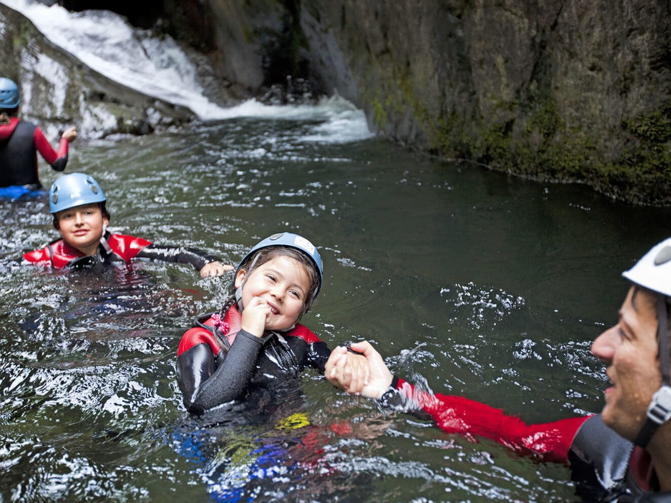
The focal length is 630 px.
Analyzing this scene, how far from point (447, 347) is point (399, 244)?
1.77 m

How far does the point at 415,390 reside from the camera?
2.88 m

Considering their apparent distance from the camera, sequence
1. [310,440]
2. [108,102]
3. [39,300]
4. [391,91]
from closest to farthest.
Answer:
[310,440]
[39,300]
[391,91]
[108,102]

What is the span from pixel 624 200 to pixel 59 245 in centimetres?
491

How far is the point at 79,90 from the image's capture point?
1249 cm

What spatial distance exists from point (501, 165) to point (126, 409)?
5389 millimetres

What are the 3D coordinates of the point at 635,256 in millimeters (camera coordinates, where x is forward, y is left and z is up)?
(4620, -2175, -37)

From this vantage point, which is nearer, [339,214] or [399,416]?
[399,416]

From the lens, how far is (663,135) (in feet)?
17.3

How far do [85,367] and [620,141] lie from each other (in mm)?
4785

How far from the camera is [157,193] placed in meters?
7.64

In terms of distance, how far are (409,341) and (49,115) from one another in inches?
416

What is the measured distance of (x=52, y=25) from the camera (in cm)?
1456

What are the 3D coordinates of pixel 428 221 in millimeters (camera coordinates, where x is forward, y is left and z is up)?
(5843, -858, 276)

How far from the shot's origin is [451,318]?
4.06m

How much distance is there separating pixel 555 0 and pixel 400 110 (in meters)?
3.32

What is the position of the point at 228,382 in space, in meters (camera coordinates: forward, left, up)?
(2.78, 0.47, -0.58)

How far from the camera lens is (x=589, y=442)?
93.7 inches

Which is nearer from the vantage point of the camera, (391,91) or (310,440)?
(310,440)

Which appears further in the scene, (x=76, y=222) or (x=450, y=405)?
(x=76, y=222)

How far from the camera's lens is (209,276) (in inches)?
188

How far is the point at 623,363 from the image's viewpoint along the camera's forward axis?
1849 mm

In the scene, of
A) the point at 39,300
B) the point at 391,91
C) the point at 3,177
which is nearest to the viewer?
the point at 39,300
